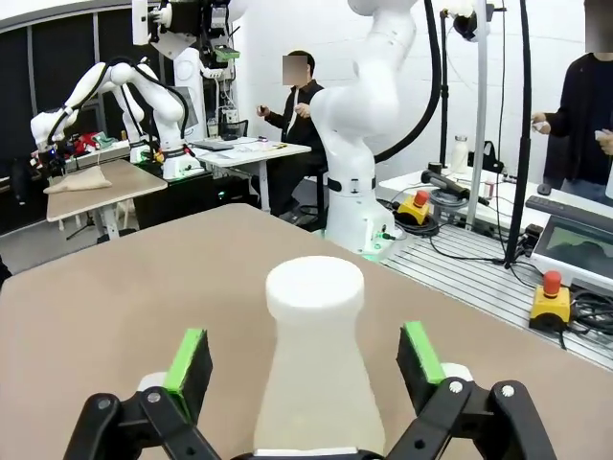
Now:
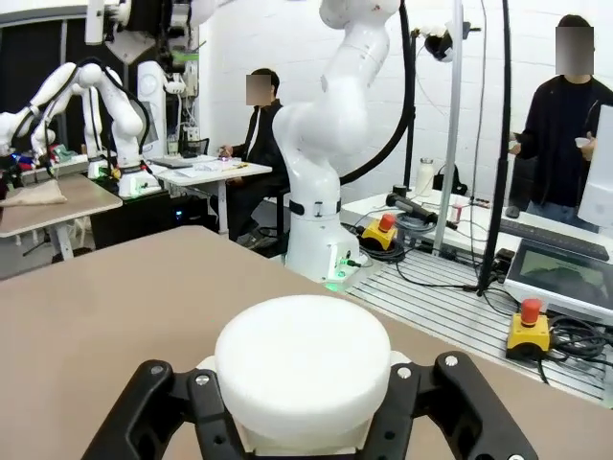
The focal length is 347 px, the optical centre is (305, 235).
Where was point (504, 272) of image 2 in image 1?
[531, 247]
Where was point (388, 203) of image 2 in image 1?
[423, 180]
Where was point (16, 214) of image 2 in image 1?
[61, 199]
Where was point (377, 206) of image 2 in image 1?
[413, 183]
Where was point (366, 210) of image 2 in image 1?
[402, 186]
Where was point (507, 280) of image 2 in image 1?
[533, 254]
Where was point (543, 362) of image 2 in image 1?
[564, 333]
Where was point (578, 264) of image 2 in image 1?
[603, 240]
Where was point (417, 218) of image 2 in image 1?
[451, 194]
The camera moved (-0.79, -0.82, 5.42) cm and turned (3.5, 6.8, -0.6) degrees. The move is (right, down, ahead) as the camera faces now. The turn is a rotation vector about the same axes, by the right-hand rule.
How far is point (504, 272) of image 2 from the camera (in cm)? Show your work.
In image 1: (531, 247)
Lens distortion: too large to triangulate
Depth ≈ 75.2 cm
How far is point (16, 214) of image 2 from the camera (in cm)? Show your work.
In image 1: (61, 199)
Lens distortion: too large to triangulate
Depth ≈ 124.2 cm
